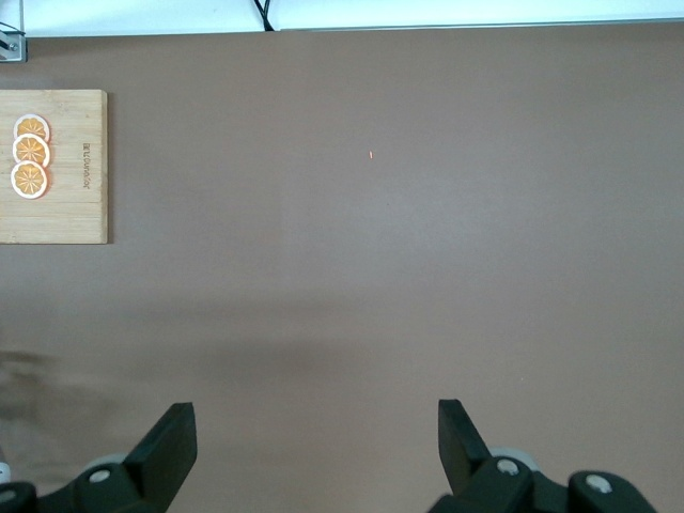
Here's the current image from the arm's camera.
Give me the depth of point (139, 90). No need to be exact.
~25 inches
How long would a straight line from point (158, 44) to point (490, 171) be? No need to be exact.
~22 inches
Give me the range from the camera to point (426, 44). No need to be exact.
~25 inches
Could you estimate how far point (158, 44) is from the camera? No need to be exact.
~25 inches
